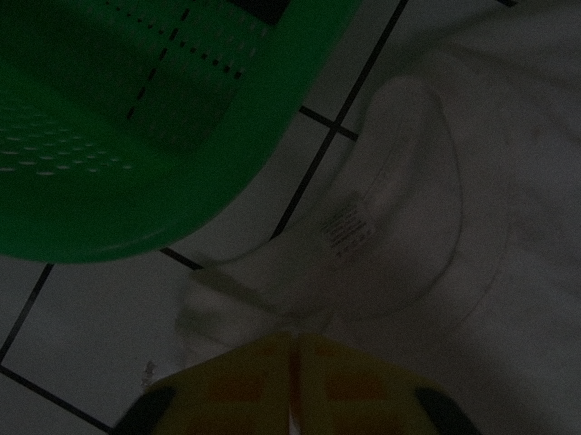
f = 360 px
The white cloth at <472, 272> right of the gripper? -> Yes.
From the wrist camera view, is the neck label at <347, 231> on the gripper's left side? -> No.
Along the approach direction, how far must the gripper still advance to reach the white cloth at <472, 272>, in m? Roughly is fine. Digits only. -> 0.08
